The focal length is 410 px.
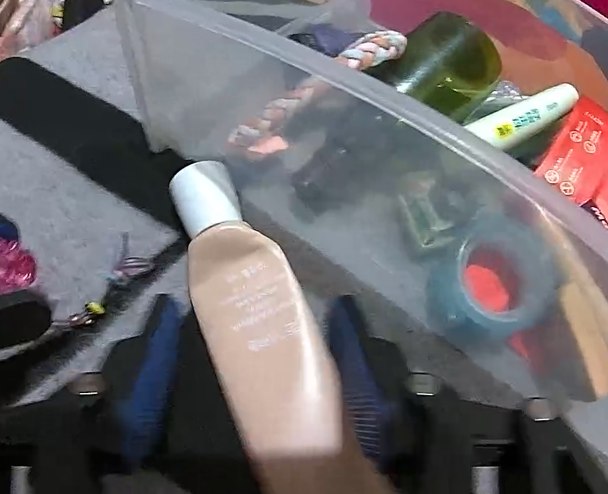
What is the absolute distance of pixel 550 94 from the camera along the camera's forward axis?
0.155 meters

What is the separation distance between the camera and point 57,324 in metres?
0.115

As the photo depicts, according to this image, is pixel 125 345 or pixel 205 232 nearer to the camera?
pixel 125 345

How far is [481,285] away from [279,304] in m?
0.052

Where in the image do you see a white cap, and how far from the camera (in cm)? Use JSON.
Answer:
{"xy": [208, 199], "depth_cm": 12.5}

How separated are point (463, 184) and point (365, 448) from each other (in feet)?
0.196

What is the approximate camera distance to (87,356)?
4.40 inches

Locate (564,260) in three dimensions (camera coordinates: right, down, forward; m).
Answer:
(0.053, 0.004, 0.070)

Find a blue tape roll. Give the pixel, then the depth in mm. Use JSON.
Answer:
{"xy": [497, 284], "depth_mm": 90}

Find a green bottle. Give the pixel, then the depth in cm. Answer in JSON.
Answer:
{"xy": [444, 60], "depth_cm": 13.3}

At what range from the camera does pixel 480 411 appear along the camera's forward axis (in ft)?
0.244

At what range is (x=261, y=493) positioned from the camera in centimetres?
9.8

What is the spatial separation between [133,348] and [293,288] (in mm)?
44

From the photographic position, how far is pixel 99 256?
129 mm

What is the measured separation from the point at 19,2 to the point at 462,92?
2.473ft

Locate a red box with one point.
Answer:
[603,172]

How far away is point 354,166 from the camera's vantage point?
94 millimetres

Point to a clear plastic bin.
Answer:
[326,80]

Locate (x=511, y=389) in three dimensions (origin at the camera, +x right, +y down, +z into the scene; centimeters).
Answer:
(7.0, 4.9, 11.9)

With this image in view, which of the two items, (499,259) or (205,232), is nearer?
(499,259)

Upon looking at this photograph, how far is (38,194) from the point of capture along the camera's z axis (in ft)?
0.452

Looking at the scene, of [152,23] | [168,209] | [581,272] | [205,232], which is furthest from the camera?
[168,209]
